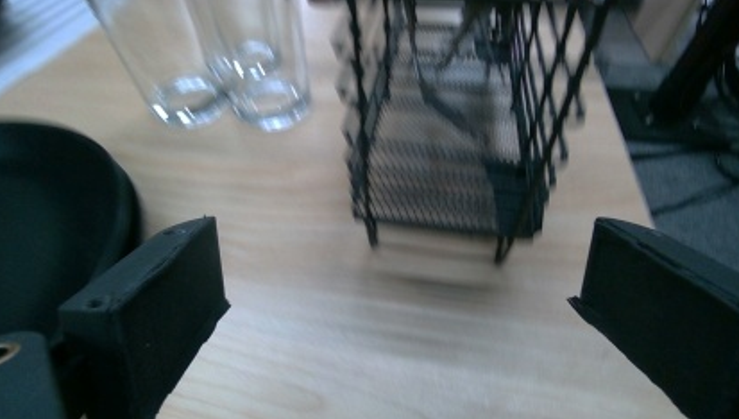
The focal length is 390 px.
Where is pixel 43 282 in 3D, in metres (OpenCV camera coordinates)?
(-0.156, 0.035, 0.184)

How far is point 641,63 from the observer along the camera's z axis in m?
1.556

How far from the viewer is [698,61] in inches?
44.65

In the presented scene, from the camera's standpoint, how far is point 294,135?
263 millimetres

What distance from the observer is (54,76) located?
32.4 centimetres

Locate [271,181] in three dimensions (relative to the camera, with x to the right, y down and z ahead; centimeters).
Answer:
(-5.9, -1.7, 23.4)

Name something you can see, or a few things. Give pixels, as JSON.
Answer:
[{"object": "wire basket", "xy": [455, 128]}]

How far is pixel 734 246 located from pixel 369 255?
4.050ft

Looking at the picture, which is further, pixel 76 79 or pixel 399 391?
pixel 76 79

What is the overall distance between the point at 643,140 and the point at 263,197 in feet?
4.621

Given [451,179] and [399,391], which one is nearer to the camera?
[399,391]

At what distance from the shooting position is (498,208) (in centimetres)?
17.8

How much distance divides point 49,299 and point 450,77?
0.282 m

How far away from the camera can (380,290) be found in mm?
185

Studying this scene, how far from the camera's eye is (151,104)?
10.29 inches

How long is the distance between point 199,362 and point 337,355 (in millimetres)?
59

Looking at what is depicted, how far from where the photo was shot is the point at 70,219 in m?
0.199

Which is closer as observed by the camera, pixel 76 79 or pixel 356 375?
pixel 356 375
